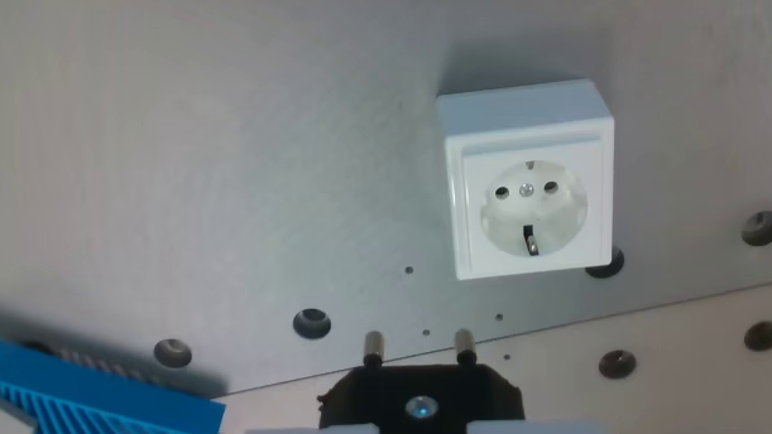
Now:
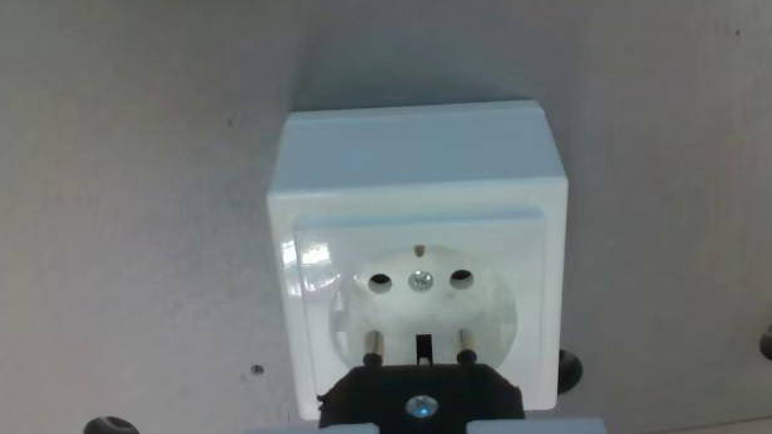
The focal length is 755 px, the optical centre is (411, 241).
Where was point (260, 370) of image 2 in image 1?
[411, 270]
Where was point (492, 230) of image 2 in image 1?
[572, 150]
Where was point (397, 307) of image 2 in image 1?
[512, 208]
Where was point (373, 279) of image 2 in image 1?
[497, 191]
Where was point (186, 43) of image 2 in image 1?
[376, 57]
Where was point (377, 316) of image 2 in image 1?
[500, 214]
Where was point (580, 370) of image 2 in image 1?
[623, 259]
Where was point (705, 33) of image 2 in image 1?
[690, 31]
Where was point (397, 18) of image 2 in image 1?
[503, 34]
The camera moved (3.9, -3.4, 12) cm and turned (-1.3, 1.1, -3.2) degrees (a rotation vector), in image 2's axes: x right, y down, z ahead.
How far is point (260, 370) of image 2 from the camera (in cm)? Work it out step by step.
Match in image 1: (411, 270)
Lens distortion: small
With the camera's turn undone = (411, 270) rotated by (1.3, -1.1, 3.2) degrees = (395, 252)
Parallax in x = 395 − 260 = 135 px
Pixels from centre = 395 − 411 = -16 px
Depth = (focal length × move right − pixels from centre × move ahead) ÷ parallax = (755 × 3.9 − (-16) × 12) ÷ 135 = (2944.5 − (-192)) ÷ 135 = 3136.5 ÷ 135 = 23.2 cm
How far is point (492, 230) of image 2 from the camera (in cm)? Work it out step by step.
Match in image 1: (572, 150)
Lens distortion: small
With the camera's turn undone = (572, 150) rotated by (1.3, -1.1, 3.2) degrees = (563, 142)
Parallax in y = 142 − 230 = -88 px
Pixels from centre = 142 − 241 = -99 px
Depth = (focal length × move down − pixels from centre × move ahead) ÷ parallax = (755 × (-3.4) − (-99) × 12) ÷ (-88) = (-2567 − (-1188)) ÷ (-88) = -1379 ÷ (-88) = 15.7 cm
